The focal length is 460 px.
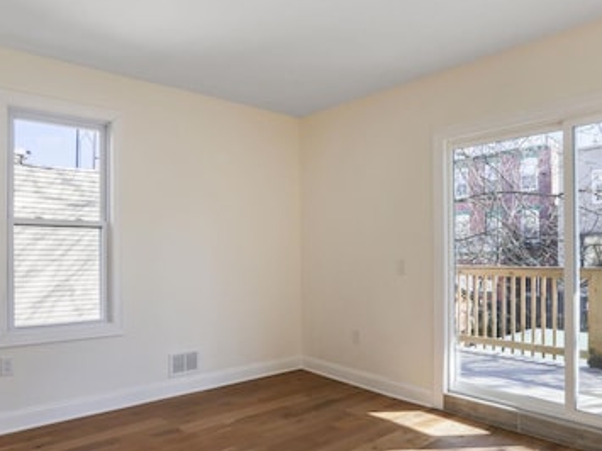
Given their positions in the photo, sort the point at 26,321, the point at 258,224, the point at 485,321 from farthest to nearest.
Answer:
the point at 258,224, the point at 485,321, the point at 26,321

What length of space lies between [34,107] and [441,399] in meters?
3.70

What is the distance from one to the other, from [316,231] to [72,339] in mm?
2506

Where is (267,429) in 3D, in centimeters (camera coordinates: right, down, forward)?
(-24, 141, 307)

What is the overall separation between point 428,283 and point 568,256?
0.97 meters

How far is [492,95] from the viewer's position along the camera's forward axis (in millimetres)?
3485

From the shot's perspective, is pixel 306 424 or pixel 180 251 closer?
pixel 306 424

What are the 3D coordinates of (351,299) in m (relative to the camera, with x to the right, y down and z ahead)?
(0.46, 0.70, 4.35)

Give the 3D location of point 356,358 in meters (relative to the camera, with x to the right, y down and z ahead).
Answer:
(0.50, 1.24, 4.25)

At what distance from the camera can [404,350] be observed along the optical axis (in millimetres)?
3891

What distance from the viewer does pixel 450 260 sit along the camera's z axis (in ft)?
12.1

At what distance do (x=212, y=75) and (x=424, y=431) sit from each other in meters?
3.05

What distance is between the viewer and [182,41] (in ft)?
10.1

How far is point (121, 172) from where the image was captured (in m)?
3.56

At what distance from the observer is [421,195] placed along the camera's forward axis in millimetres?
3848

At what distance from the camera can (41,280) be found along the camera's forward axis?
10.4 feet

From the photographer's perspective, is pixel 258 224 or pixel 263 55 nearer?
pixel 263 55

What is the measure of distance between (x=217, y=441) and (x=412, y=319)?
186 centimetres

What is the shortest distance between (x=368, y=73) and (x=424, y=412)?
264 centimetres

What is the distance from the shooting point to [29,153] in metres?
3.19

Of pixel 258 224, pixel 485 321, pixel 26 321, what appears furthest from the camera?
pixel 258 224

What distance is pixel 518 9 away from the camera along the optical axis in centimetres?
285
